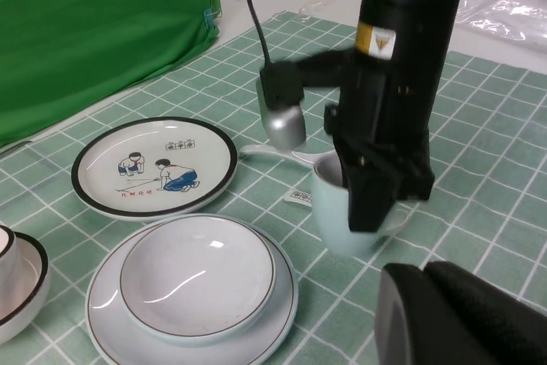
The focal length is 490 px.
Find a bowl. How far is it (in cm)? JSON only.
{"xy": [198, 265], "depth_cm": 44.6}
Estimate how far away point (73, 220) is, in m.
0.527
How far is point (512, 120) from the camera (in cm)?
63.3
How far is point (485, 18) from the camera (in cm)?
86.8
